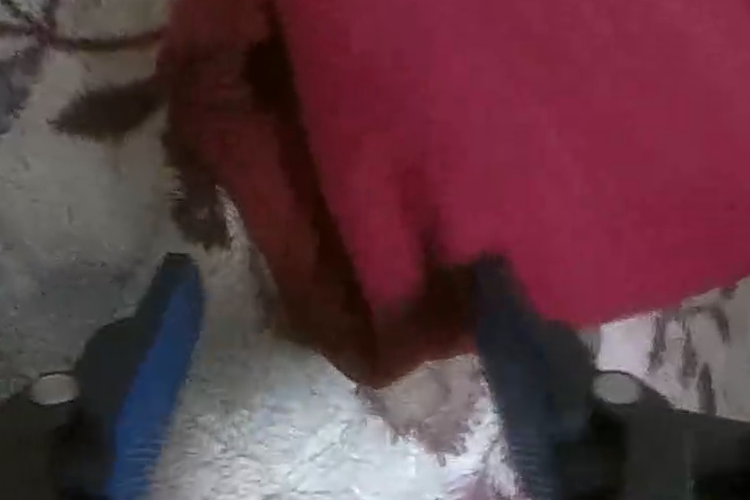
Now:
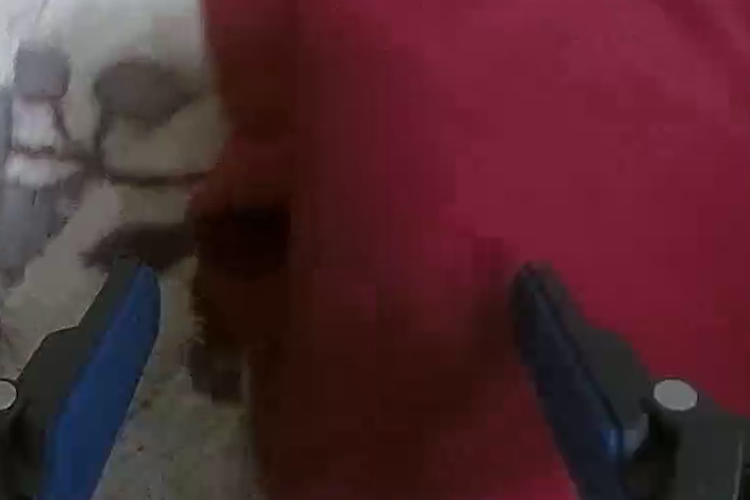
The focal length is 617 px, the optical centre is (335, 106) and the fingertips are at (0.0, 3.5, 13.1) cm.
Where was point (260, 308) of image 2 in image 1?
[238, 150]
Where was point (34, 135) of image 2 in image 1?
out of view
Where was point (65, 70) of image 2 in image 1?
out of view
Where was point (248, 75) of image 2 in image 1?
out of view
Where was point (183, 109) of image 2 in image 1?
out of view
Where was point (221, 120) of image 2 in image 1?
out of view
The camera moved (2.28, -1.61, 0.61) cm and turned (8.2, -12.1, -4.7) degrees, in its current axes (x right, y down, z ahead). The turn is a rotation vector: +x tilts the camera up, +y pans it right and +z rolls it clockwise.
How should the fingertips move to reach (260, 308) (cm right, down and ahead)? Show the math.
In image 1: (238, 150)
Lens distortion: small
Without the rotation = (238, 150) rotated by (-8.2, 12.1, 4.7) degrees = (362, 237)
Parallax in x = 362 - 260 = 102 px
Pixels from centre = 362 - 335 = 27 px
Depth = (focal length * move right - pixels from centre * move ahead) / parallax = (617 * 2.28 - 27 * 0.61) / 102 = (1406.76 - 16.47) / 102 = 1390.29 / 102 = 13.6 cm
Right of the camera ~ -1.7 cm
Down from the camera ~ 4.7 cm
Offset = (right, down, depth) - fingertips = (-1.7, 4.7, 13.6) - (0.0, 3.5, 13.1) = (-1.7, 1.2, 0.5) cm
Would closing now pinch that exact spot? maybe
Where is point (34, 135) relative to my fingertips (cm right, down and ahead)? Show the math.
In image 1: out of view, so can't triangulate
Depth by eye ~ 15.1 cm
Right of the camera ~ -8.0 cm
Down from the camera ~ 0.8 cm
Offset = (right, down, depth) - fingertips = (-8.0, 0.8, 15.1) - (0.0, 3.5, 13.1) = (-8.0, -2.7, 2.0) cm
Would closing now pinch that exact spot? no
